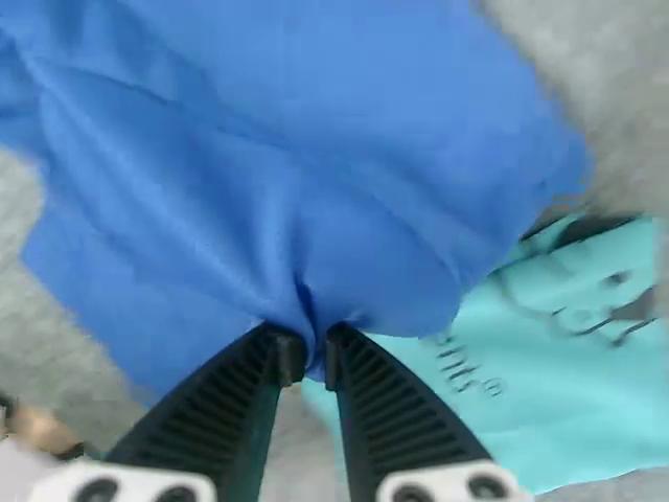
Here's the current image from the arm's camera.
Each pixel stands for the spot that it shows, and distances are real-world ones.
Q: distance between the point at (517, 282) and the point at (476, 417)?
About 3.0 inches
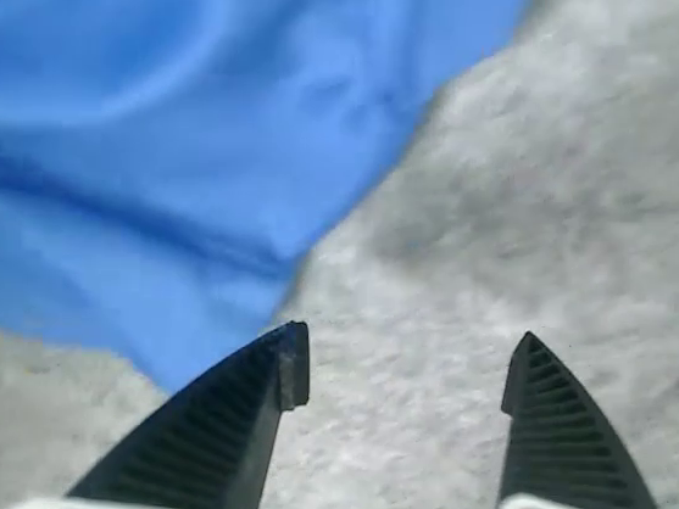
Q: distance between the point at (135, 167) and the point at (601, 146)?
About 4.4 inches
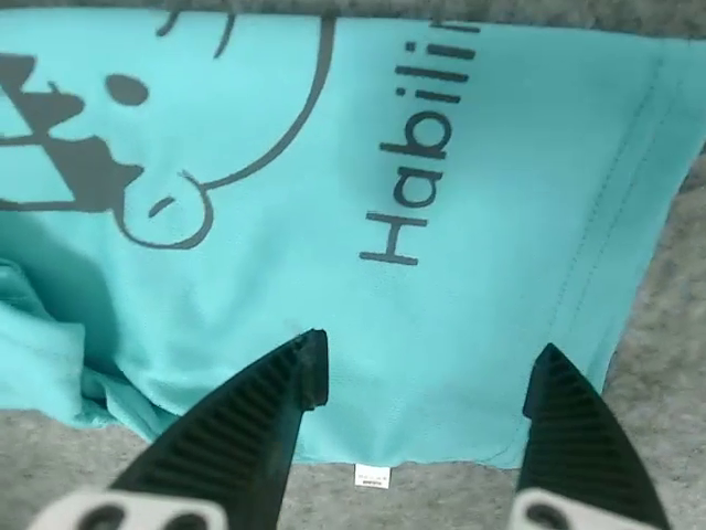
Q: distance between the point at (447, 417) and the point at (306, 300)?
About 2.9 inches
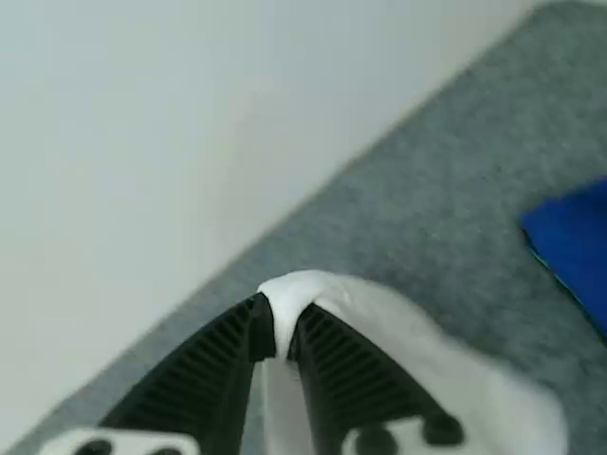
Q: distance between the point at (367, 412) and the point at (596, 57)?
About 23.0 inches
